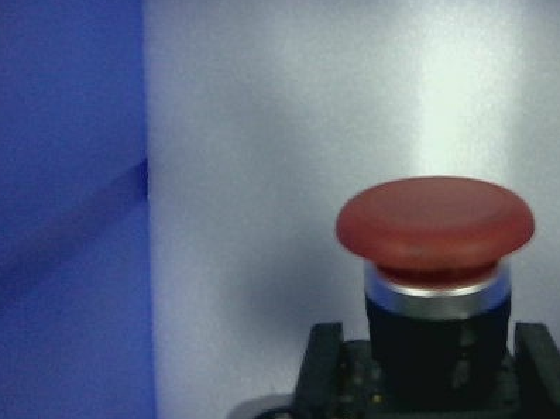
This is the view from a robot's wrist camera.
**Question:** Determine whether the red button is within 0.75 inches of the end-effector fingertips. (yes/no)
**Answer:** No

